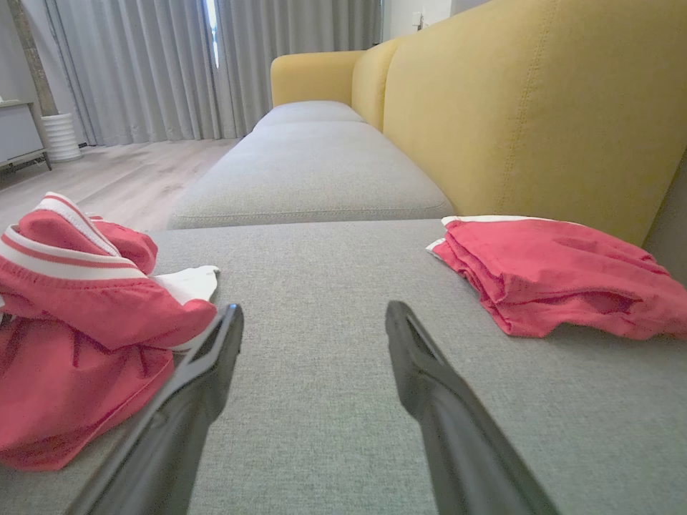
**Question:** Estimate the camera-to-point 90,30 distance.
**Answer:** 3.08 m

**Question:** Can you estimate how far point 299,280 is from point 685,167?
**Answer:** 0.67 m

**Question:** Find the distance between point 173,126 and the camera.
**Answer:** 3.49 m

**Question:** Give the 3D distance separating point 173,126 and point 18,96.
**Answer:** 1.25 m

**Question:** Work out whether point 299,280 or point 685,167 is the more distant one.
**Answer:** point 685,167

